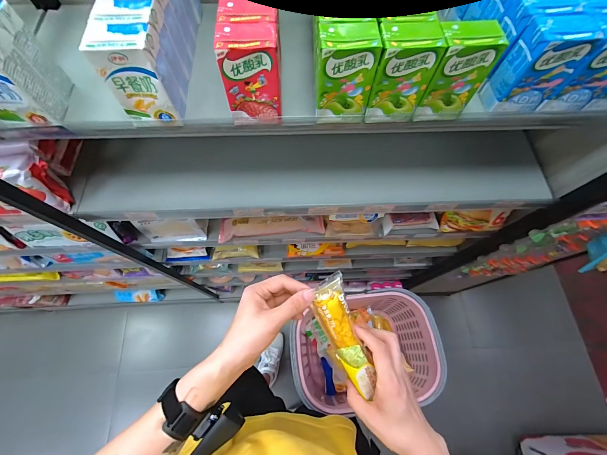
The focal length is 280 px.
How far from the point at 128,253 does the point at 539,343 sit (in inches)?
79.43

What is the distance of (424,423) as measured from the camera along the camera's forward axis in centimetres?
36.2

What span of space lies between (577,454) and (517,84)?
156.3cm

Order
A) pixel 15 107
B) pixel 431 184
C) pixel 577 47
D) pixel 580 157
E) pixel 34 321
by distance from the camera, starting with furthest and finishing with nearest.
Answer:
pixel 34 321 > pixel 431 184 > pixel 580 157 > pixel 15 107 > pixel 577 47

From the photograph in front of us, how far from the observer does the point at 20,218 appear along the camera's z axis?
51.9 cm

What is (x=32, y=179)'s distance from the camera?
1.493ft

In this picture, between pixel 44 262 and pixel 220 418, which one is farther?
pixel 44 262

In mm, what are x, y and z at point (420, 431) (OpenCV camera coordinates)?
(145, 254, 350)

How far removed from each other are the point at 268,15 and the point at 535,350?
6.627 ft

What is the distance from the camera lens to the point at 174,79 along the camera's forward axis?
361mm

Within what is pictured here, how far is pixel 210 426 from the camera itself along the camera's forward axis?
346mm

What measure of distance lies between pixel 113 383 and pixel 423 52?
6.657 feet

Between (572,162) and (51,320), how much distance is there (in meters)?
2.242

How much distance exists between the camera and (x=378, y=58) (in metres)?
0.304

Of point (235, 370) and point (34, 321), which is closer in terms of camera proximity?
point (235, 370)

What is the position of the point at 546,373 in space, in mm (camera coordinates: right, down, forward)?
(1302, 786, 1510)

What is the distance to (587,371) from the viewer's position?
4.984ft

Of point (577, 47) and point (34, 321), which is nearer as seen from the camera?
point (577, 47)

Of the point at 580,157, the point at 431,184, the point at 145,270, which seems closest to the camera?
the point at 580,157

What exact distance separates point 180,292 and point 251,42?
5.188 feet

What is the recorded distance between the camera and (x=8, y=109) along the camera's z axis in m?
0.351

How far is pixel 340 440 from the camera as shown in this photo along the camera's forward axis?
468 mm

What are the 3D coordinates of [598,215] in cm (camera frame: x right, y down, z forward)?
(48.9, -1.9, 46.7)
